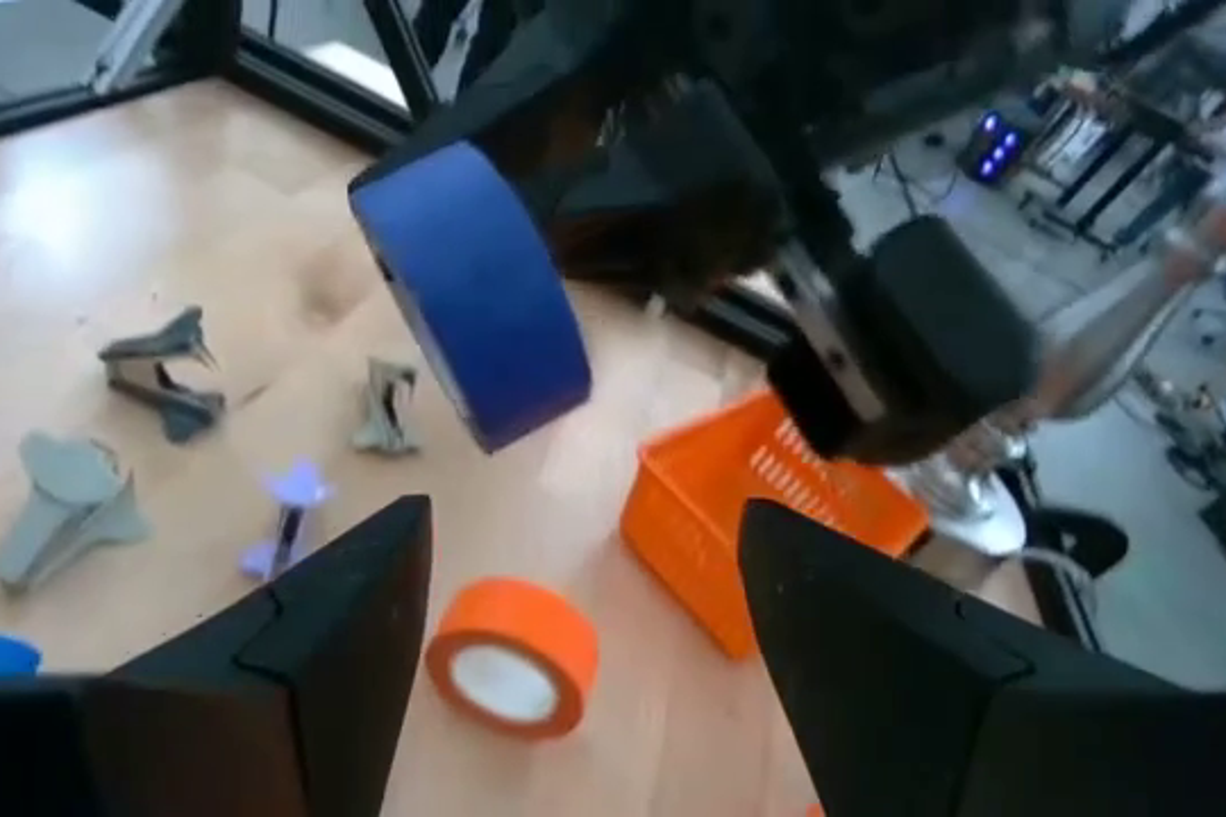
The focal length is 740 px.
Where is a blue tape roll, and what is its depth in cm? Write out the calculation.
Location: (446, 223)
Edge pixels: (416, 165), (545, 422)
Size in pixels = √((545 - 416)² + (422 - 165)²) = 288 px
Physical size ≈ 5.3 cm
Distance from the camera = focal length · physical size / size in pixels = 740 · 5.3 / 288 = 13.6 cm
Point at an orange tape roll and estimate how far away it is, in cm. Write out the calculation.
Location: (525, 627)
Edge pixels: (441, 620), (590, 694)
Size in pixels = √((590 - 441)² + (694 - 620)²) = 166 px
Physical size ≈ 5.7 cm
Distance from the camera = focal length · physical size / size in pixels = 740 · 5.7 / 166 = 25.4 cm
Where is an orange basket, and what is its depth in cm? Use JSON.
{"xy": [734, 457], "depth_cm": 45.0}
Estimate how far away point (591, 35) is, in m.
0.157
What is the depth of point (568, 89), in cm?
16.4
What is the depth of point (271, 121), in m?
0.574
